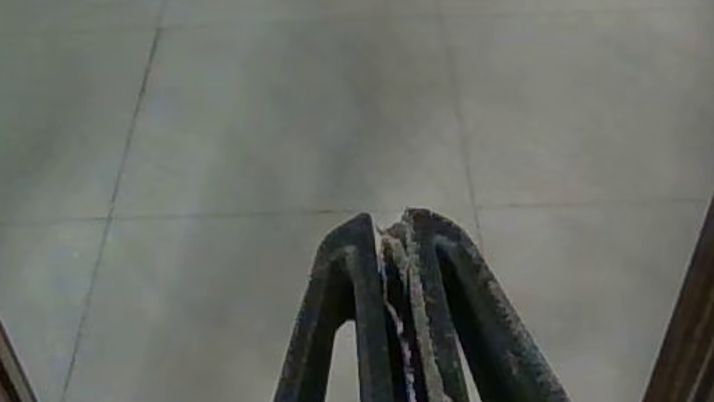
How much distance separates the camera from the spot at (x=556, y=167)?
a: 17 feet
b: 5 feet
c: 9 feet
b: 5 feet
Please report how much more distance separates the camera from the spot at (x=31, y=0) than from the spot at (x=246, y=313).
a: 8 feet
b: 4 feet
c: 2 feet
c: 2 feet
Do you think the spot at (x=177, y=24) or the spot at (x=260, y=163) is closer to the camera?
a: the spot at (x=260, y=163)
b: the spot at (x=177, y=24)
a: the spot at (x=260, y=163)
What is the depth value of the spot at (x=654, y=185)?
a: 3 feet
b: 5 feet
b: 5 feet
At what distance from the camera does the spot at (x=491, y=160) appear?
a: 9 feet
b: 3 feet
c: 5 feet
c: 5 feet
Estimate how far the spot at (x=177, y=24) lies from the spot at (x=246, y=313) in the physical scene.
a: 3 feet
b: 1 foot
a: 3 feet
